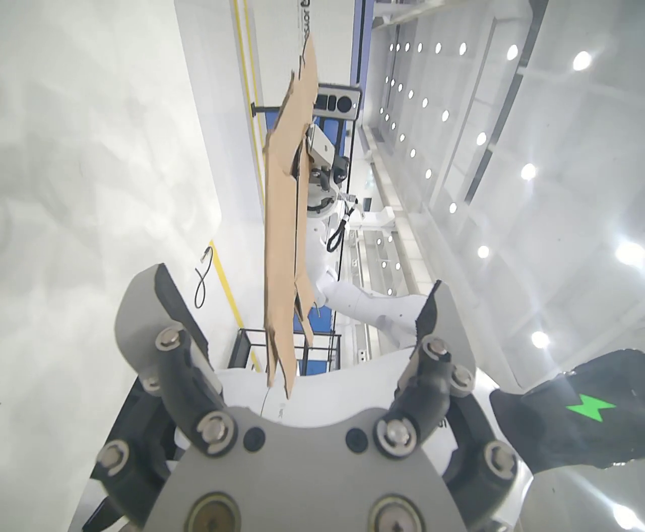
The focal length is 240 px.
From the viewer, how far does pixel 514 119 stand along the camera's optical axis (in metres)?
3.643

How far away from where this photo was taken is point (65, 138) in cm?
25.0

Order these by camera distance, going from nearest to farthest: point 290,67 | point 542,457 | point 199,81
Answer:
point 542,457 < point 199,81 < point 290,67

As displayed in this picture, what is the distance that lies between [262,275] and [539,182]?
4371 mm

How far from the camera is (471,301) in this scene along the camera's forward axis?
464.2 cm

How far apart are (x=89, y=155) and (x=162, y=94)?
208 millimetres

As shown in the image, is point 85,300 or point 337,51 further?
point 337,51

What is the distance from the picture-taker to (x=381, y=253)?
647.5 centimetres

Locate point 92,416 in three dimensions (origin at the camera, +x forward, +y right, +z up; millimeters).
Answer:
(302, -292, -199)

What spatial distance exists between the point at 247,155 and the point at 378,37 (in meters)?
6.001

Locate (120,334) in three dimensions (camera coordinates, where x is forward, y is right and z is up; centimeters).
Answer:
(8.0, -6.5, -2.2)

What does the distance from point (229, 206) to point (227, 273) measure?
0.611 m

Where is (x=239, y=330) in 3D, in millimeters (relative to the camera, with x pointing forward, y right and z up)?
(2578, -741, -644)

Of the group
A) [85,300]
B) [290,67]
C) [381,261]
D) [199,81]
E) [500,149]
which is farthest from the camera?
[381,261]

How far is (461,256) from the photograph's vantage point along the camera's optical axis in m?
4.968

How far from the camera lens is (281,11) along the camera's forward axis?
2.048 meters

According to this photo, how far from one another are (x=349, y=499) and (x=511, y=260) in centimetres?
517.3

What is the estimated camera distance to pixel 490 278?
170.65 inches

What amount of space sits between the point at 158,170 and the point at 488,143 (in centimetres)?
557.8

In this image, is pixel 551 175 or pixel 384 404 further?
pixel 551 175

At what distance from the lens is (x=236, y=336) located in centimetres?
250.9

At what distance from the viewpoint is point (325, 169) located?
24.7cm

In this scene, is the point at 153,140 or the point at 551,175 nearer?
the point at 153,140
